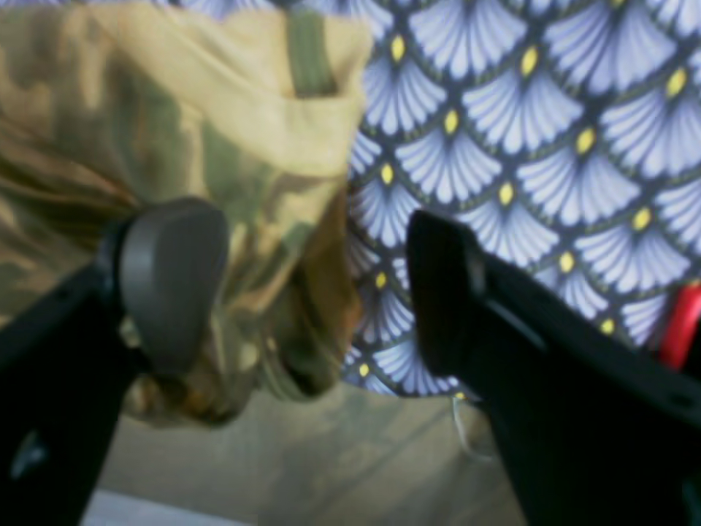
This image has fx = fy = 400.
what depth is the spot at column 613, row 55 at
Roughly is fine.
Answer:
That's 5 in.
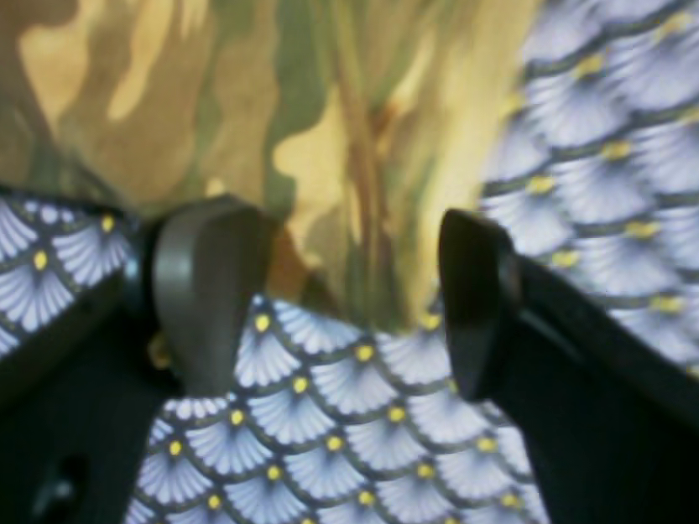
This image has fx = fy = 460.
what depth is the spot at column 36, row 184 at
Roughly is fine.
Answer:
That's 5 in.
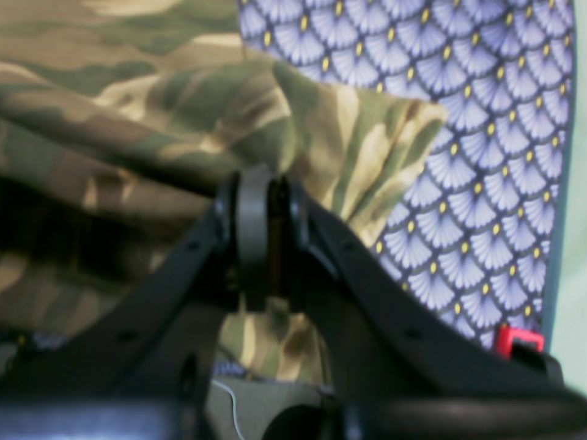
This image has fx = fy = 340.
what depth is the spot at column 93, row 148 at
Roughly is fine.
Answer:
That's 5 in.
